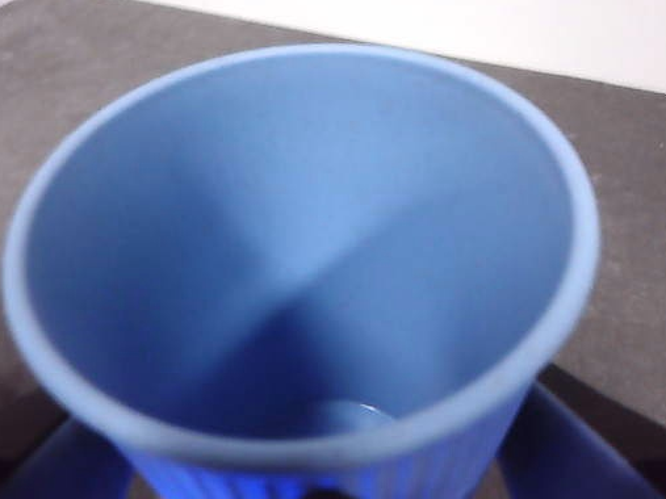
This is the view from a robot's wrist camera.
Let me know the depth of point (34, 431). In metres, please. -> 0.084 metres.
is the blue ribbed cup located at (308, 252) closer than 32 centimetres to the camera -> Yes.
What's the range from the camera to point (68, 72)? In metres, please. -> 0.723 metres.
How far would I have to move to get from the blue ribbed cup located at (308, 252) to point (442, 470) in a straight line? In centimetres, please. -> 7.1 centimetres.
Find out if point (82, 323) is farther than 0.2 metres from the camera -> No.
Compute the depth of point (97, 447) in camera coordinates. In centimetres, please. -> 9.8 centimetres.
